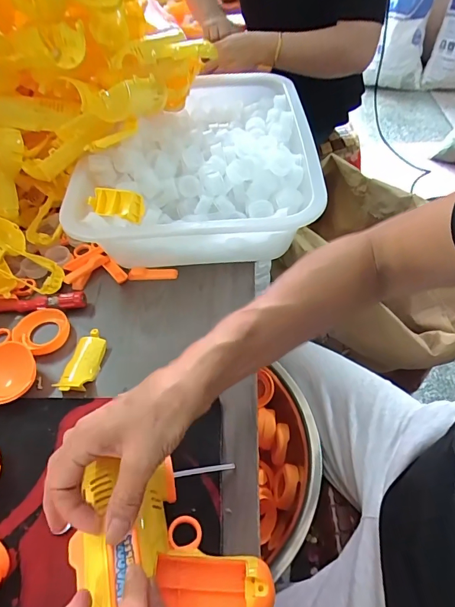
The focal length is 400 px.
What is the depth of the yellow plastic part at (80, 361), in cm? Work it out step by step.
Edge pixels: (98, 329), (61, 391)
Real size ≈ 7.6 cm
Size in the image = √((98 − 61)² + (391 − 329)²) = 72 px
Depth = focal length × real size / size in the image = 400 × 7.6 / 72 = 42.2 cm
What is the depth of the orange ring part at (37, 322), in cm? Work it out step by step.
Edge pixels: (11, 332), (70, 332)
Real size ≈ 6.6 cm
Size in the image = 70 − 11 = 59 px
Depth = focal length × real size / size in the image = 400 × 6.6 / 59 = 44.7 cm
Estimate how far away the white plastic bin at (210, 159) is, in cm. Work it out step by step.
Edge pixels: (64, 194), (327, 194)
Real size ≈ 37.2 cm
Size in the image = 327 − 64 = 263 px
Depth = focal length × real size / size in the image = 400 × 37.2 / 263 = 56.6 cm
